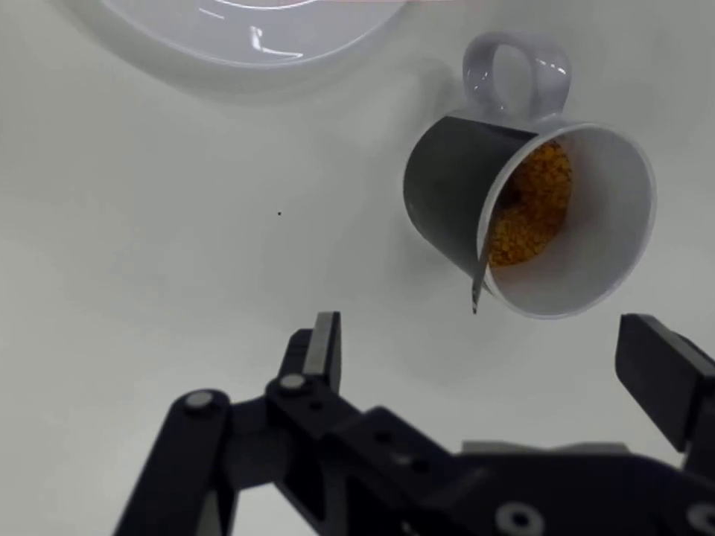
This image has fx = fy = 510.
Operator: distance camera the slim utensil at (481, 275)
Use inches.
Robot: 8.3 inches.
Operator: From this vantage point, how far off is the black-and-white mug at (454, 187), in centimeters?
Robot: 22.4 centimeters.
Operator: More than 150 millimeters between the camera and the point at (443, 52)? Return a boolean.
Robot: True
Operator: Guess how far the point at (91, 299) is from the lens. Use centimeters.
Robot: 27.4 centimeters.
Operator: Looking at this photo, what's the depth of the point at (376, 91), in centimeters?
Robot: 27.5 centimeters.
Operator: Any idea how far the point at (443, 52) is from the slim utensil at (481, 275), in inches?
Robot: 5.4 inches.
